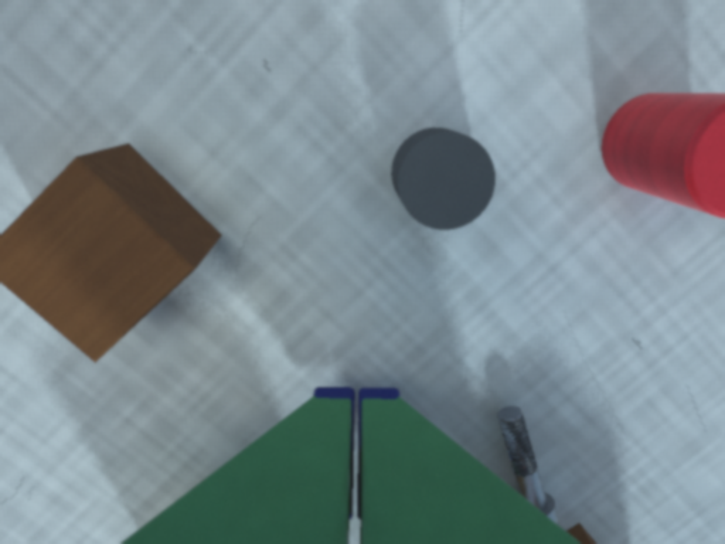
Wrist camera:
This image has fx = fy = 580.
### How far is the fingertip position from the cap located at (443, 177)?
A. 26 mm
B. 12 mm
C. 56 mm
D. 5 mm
C.

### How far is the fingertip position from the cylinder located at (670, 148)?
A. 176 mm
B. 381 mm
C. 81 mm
C.

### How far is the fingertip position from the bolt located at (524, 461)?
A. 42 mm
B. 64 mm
A.

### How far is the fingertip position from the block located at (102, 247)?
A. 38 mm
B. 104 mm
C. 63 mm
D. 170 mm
C.

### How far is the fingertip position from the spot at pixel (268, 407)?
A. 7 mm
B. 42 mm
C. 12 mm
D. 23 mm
D.

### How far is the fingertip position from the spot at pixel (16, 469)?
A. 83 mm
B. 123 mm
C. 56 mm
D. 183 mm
A.

